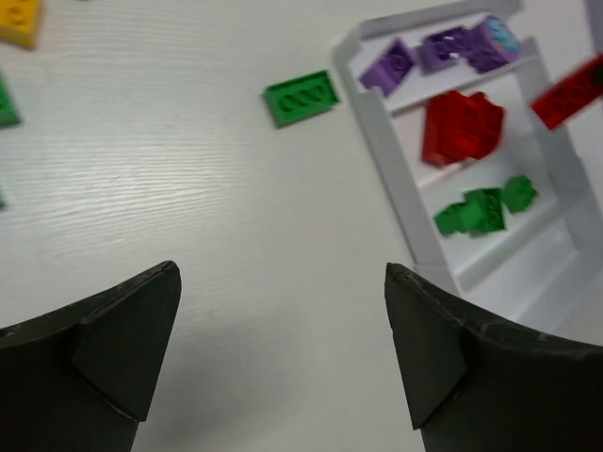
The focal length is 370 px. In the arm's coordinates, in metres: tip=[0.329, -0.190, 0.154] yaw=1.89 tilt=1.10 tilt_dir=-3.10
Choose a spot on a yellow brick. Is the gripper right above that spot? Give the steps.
Yellow brick: pixel (19, 20)
Going straight down, the gripper lands at: (197, 276)
Offset right in the image ≈ -0.119 m
Offset up in the image ≈ 0.151 m
Image right, in the arm's axes = (cos(yaw), sin(yaw)) = (cos(1.89), sin(1.89)) = (-0.314, 0.949)
Image up, in the arm's axes = (-sin(yaw), cos(yaw)) = (-0.949, -0.314)
Move = offset right × image right + offset up × image up = -0.119 × (-0.314, 0.949) + 0.151 × (-0.949, -0.314) = (-0.106, -0.160) m
Goal = tip + move = (0.329, -0.190) + (-0.106, -0.160) = (0.223, -0.350) m
Distance to move = √((-0.106)² + (-0.160)²) = 0.192 m
Lined up (within 0.02 m)? 0.192 ≥ 0.02, so no
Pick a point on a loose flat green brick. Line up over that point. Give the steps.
Loose flat green brick: pixel (301, 96)
Going straight down, the gripper lands at: (197, 276)
Offset right in the image ≈ 0.078 m
Offset up in the image ≈ 0.154 m
Image right, in the arm's axes = (cos(yaw), sin(yaw)) = (cos(1.89), sin(1.89)) = (-0.314, 0.949)
Image up, in the arm's axes = (-sin(yaw), cos(yaw)) = (-0.949, -0.314)
Move = offset right × image right + offset up × image up = 0.078 × (-0.314, 0.949) + 0.154 × (-0.949, -0.314) = (-0.171, 0.026) m
Goal = tip + move = (0.329, -0.190) + (-0.171, 0.026) = (0.158, -0.164) m
Distance to move = √((-0.171)² + 0.026²) = 0.173 m
Lined up to begin with (within 0.02 m)? 0.173 ≥ 0.02, so no
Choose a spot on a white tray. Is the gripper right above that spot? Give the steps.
White tray: pixel (377, 141)
Going straight down, the gripper lands at: (197, 276)
Offset right in the image ≈ 0.154 m
Offset up in the image ≈ 0.125 m
Image right, in the arm's axes = (cos(yaw), sin(yaw)) = (cos(1.89), sin(1.89)) = (-0.314, 0.949)
Image up, in the arm's axes = (-sin(yaw), cos(yaw)) = (-0.949, -0.314)
Move = offset right × image right + offset up × image up = 0.154 × (-0.314, 0.949) + 0.125 × (-0.949, -0.314) = (-0.167, 0.107) m
Goal = tip + move = (0.329, -0.190) + (-0.167, 0.107) = (0.162, -0.083) m
Distance to move = √((-0.167)² + 0.107²) = 0.198 m
Lined up (within 0.02 m)? 0.198 ≥ 0.02, so no
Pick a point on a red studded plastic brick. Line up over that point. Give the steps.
Red studded plastic brick: pixel (568, 93)
Going straight down, the gripper lands at: (197, 276)
Offset right in the image ≈ 0.285 m
Offset up in the image ≈ 0.160 m
Image right, in the arm's axes = (cos(yaw), sin(yaw)) = (cos(1.89), sin(1.89)) = (-0.314, 0.949)
Image up, in the arm's axes = (-sin(yaw), cos(yaw)) = (-0.949, -0.314)
Move = offset right × image right + offset up × image up = 0.285 × (-0.314, 0.949) + 0.160 × (-0.949, -0.314) = (-0.241, 0.220) m
Goal = tip + move = (0.329, -0.190) + (-0.241, 0.220) = (0.088, 0.030) m
Distance to move = √((-0.241)² + 0.220²) = 0.326 m
Lined up to begin with (within 0.02 m)? 0.326 ≥ 0.02, so no
